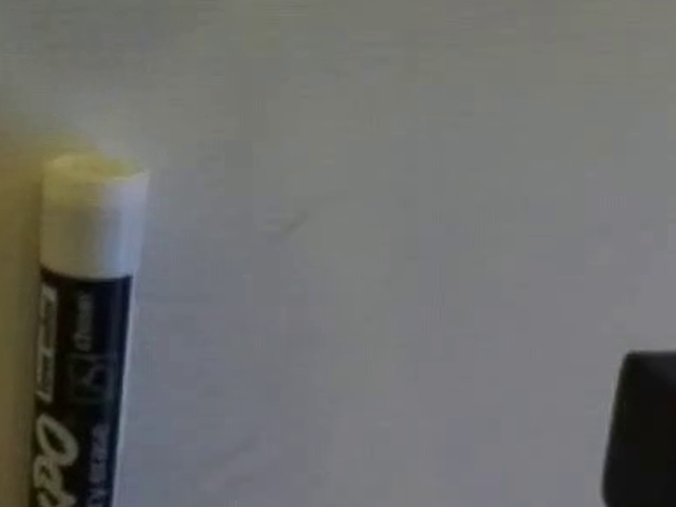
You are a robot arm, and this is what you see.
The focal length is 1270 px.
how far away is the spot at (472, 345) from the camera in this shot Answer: 27.0 cm.
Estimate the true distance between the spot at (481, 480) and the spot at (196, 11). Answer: 11.9 cm.
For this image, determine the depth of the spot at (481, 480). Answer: 28.2 cm.
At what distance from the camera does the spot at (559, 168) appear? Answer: 26.4 cm.
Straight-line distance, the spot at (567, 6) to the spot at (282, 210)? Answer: 6.5 cm.
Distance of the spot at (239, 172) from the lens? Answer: 24.0 cm.
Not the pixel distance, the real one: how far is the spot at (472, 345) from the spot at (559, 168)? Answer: 3.9 cm.
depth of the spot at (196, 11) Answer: 22.7 cm.
